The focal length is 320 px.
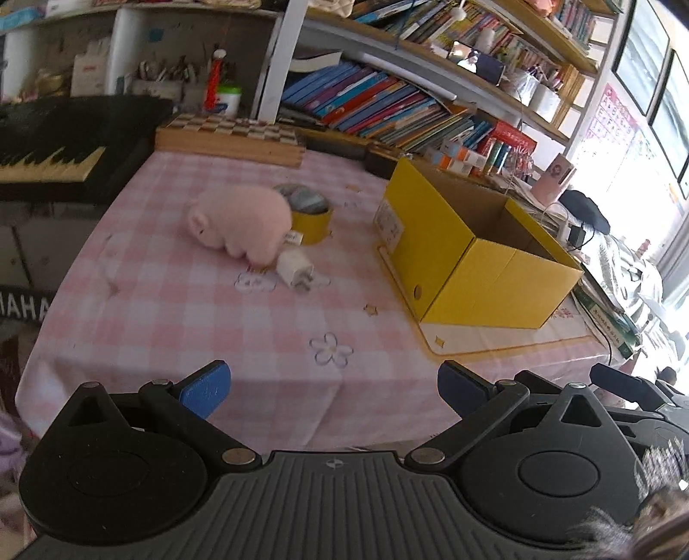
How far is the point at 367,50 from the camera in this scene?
687mm

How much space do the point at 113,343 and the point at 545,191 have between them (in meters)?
1.025

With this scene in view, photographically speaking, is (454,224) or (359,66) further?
(359,66)

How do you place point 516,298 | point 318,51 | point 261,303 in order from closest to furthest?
point 261,303
point 516,298
point 318,51

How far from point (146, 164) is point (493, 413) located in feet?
1.844

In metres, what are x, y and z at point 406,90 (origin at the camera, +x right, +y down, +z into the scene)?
(0.193, -0.512, 0.713)

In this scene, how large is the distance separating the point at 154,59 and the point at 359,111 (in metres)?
0.604

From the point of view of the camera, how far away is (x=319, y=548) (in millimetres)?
38

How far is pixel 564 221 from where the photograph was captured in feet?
2.428

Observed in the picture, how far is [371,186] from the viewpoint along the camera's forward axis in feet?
2.044

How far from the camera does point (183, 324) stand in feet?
0.830

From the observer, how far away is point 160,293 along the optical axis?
0.268 metres

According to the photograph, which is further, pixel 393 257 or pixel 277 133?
pixel 277 133

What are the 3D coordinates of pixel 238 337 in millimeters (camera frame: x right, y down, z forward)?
(-80, 42, 263)

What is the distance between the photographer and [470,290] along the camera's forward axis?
325 millimetres

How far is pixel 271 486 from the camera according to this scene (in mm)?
51

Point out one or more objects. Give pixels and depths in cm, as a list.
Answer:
- white charger plug (293, 269): 31.5 cm
- yellow tape roll (307, 219): 37.0 cm
- pink plush toy (239, 222): 30.1 cm

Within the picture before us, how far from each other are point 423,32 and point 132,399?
90.6 centimetres
